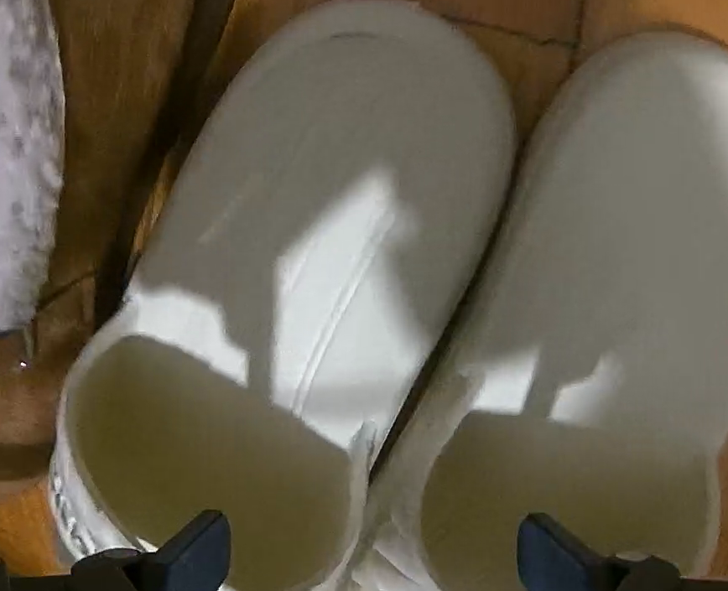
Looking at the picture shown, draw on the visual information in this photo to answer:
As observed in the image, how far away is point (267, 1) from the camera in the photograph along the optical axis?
23.0 centimetres

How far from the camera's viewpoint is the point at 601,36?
0.22 m

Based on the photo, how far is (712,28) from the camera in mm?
208

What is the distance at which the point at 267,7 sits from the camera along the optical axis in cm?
23.0

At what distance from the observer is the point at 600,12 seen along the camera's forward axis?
214mm

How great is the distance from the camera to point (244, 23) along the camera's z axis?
0.766ft
